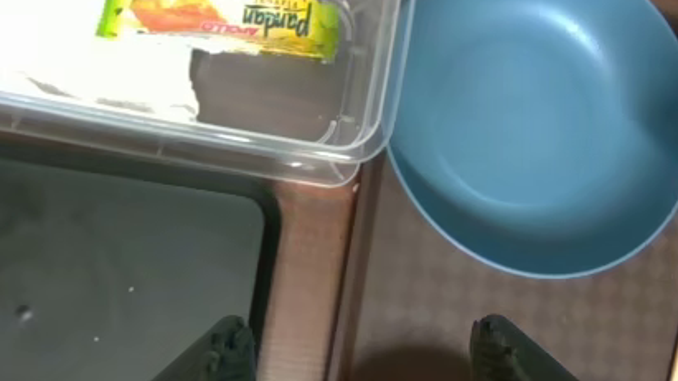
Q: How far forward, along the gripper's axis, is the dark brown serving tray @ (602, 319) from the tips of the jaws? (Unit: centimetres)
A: 19.7
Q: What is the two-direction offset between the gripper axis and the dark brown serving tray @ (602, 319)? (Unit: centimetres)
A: right 16.1 and down 17.9
